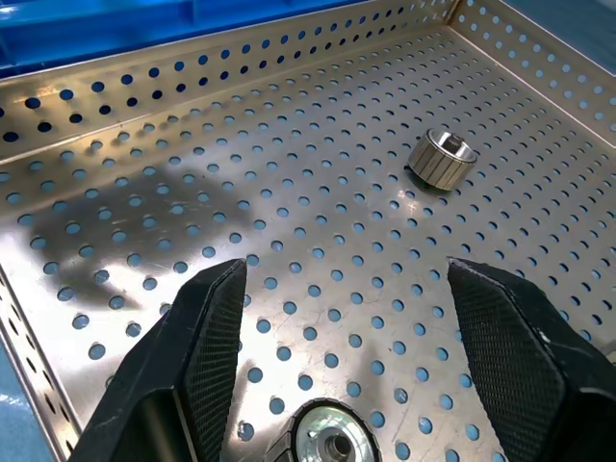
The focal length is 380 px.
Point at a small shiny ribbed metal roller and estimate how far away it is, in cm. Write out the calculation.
Pixel: (441, 159)
Opposite edges: (420, 140), (463, 176)
Size in pixels = √((463 − 420)² + (176 − 140)²) = 56 px
Physical size ≈ 3.3 cm
Distance = focal length × physical size / size in pixels = 380 × 3.3 / 56 = 22.4 cm
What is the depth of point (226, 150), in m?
0.217
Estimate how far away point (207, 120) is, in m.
0.227
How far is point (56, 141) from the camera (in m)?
0.195
